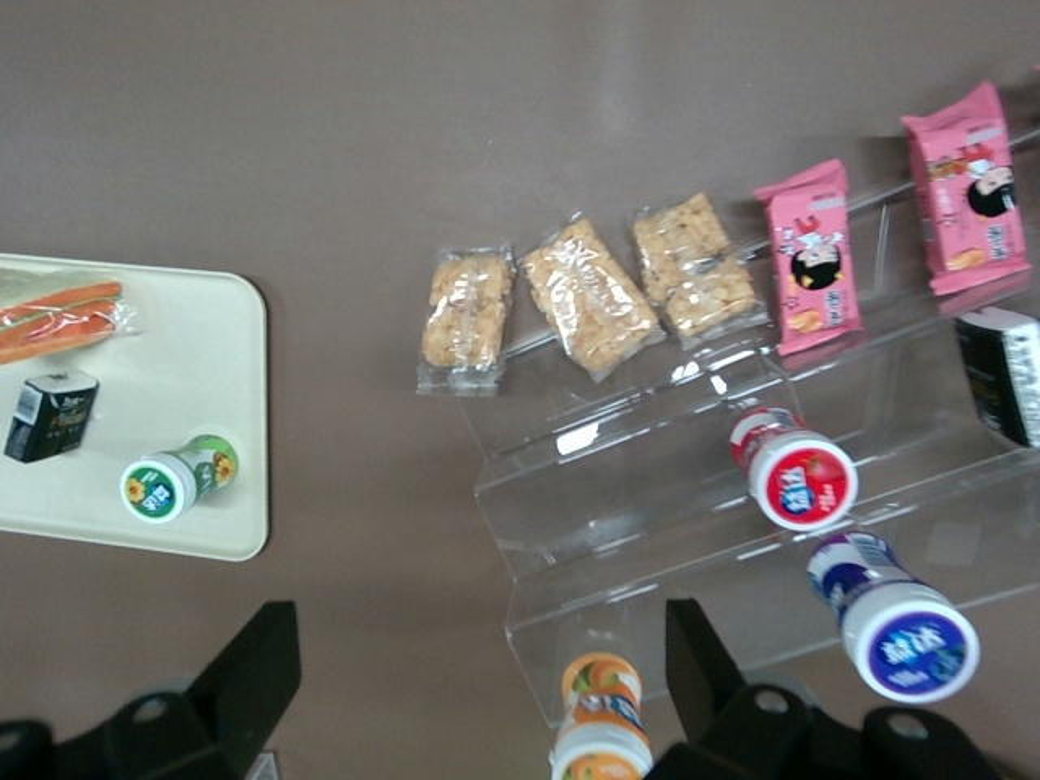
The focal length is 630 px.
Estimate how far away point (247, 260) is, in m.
0.536
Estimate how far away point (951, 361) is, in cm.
48.7
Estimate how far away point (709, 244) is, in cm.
45.7
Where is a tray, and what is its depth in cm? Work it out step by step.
Position in the image: (186, 377)
Endpoints: (134, 265), (134, 546)
Span in pixels = 546 - 265 = 281 px
Physical span ≈ 26.9 cm
Depth = focal length × physical span / span in pixels = 630 × 26.9 / 281 = 60.3 cm
